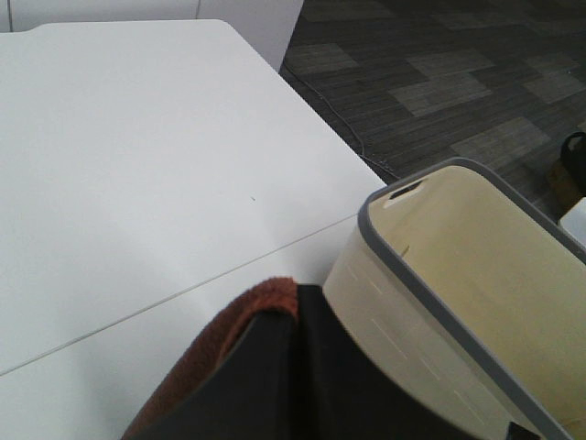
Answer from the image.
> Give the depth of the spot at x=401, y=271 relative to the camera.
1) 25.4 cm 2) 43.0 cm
2
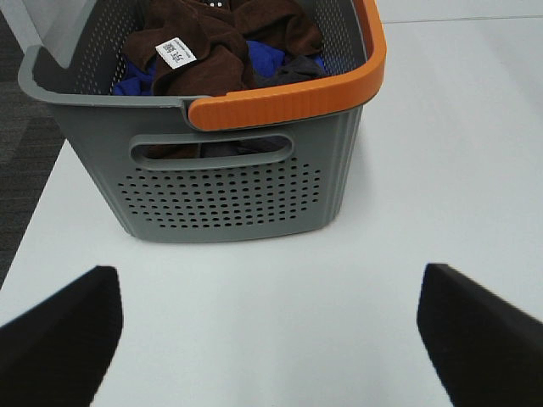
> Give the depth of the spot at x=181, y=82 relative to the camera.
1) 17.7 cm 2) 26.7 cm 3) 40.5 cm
3
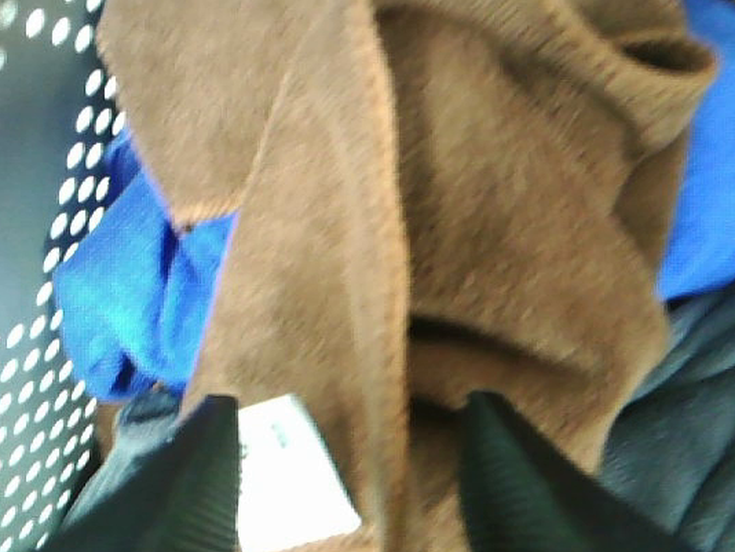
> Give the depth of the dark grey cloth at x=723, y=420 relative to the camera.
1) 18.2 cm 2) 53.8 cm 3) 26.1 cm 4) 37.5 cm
1
